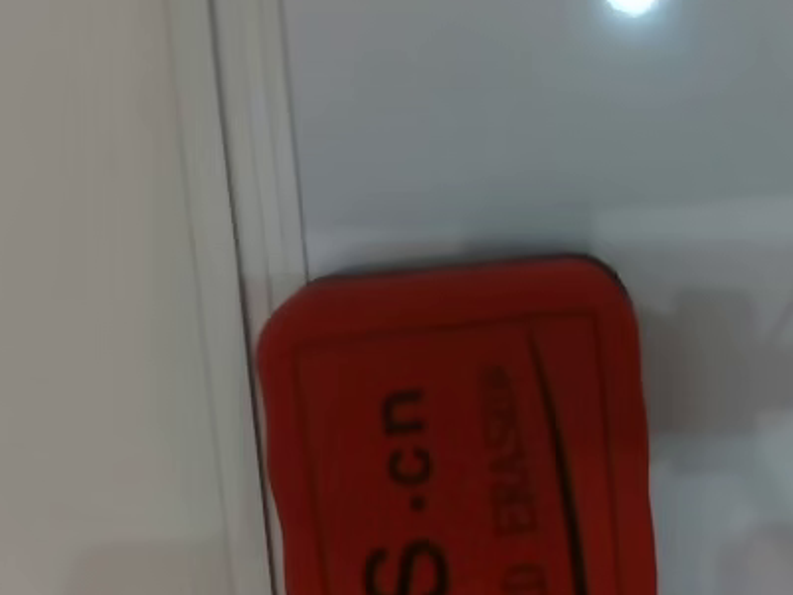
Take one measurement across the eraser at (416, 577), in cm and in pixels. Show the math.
Real size ≈ 5.4 cm
Edge pixels: (288, 588), (654, 558)
Size in the image = √((654 − 288)² + (588 − 558)²) = 367 px
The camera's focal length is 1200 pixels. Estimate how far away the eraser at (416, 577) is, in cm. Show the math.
Depth = focal length × real size ÷ size in the image = 1200 × 5.4 ÷ 367 = 17.7 cm
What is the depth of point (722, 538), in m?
0.196
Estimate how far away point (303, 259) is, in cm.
18.4
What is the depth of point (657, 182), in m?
0.185
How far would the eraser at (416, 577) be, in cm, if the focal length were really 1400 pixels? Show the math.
Depth = focal length × real size ÷ size in the image = 1400 × 5.4 ÷ 367 = 20.6 cm
